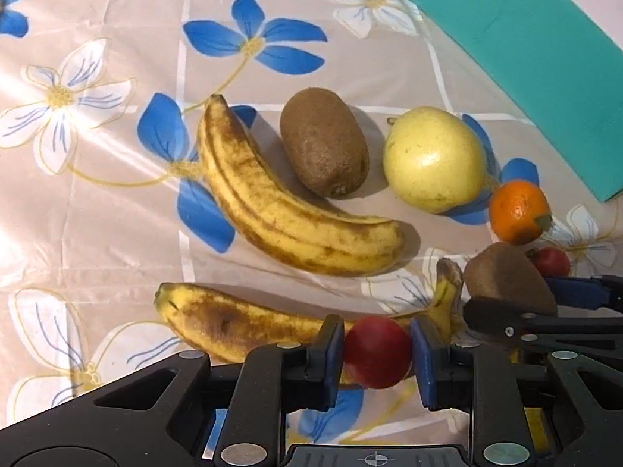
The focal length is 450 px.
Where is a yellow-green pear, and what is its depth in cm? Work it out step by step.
Position in the image: (433, 158)
Edge pixels: (412, 109), (453, 208)
Apparent size = sqrt((453 - 412)**2 + (208 - 109)**2) = 107 px
Physical size ~ 6.4 cm
Depth = focal length * physical size / apparent size = 450 * 6.4 / 107 = 26.9 cm
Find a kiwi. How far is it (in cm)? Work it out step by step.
Position in the image: (323, 142)
Edge pixels: (289, 162), (358, 124)
Apparent size = sqrt((358 - 289)**2 + (162 - 124)**2) = 79 px
Physical size ~ 4.6 cm
Depth = focal length * physical size / apparent size = 450 * 4.6 / 79 = 26.2 cm
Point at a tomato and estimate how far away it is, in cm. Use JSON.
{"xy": [376, 352], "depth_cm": 13.1}
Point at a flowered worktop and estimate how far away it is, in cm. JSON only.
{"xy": [76, 3], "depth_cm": 26.7}
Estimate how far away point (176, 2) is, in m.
0.299
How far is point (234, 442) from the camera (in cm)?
6.3
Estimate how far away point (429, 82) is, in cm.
34.2
